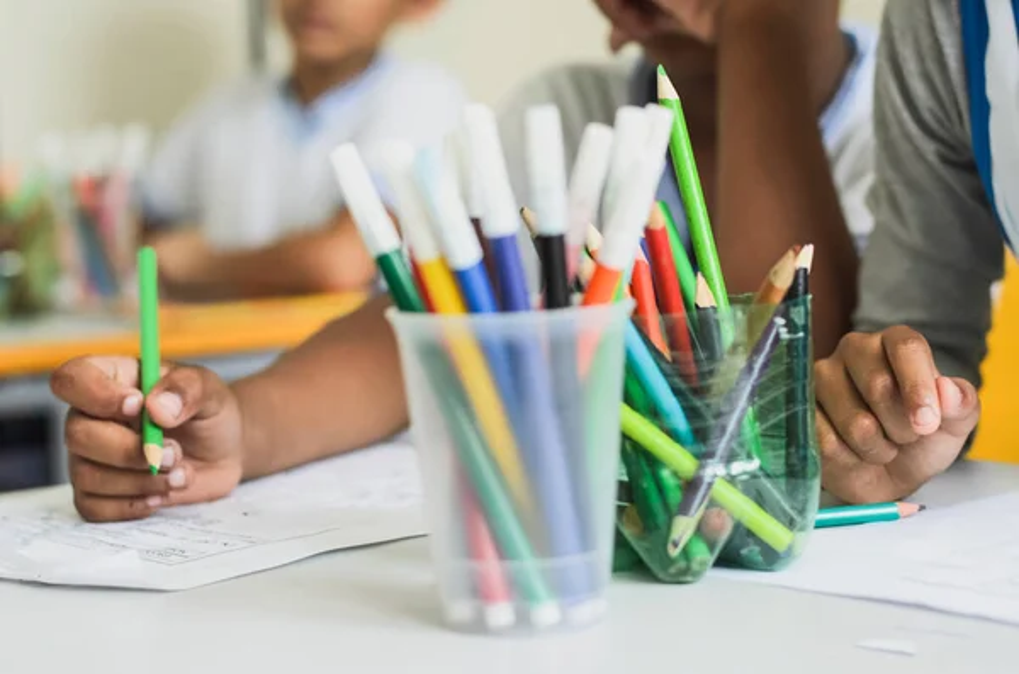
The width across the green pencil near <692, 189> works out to 0.7 centimeters.
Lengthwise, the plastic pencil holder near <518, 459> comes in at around 9.0 centimeters.
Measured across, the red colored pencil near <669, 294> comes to 0.8 centimeters.
